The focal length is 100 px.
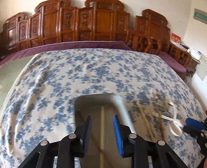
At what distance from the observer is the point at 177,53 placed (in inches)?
43.90

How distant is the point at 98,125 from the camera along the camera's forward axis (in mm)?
232

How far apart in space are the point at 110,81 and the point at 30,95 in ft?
1.007

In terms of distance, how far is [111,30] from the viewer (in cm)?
113.2

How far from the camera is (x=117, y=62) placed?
0.504 m

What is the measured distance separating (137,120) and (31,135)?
310 millimetres

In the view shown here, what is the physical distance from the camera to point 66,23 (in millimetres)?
991

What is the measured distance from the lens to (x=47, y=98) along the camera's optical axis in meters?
0.279

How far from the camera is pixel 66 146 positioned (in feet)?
0.192

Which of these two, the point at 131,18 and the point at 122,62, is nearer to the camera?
the point at 122,62

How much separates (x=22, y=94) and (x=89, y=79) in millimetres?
285

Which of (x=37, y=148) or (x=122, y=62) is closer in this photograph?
(x=37, y=148)

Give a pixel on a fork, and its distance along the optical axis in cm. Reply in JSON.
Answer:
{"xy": [157, 101], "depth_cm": 30.6}

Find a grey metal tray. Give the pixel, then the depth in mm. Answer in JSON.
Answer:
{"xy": [123, 111], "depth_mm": 230}

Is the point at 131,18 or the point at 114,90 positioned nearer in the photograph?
the point at 114,90

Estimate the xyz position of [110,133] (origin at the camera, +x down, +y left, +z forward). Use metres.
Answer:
(0.124, -0.017, 0.217)

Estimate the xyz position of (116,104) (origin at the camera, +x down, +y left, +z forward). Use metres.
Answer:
(0.058, -0.036, 0.263)

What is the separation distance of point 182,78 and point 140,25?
0.972m

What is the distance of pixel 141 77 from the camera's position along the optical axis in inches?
16.63
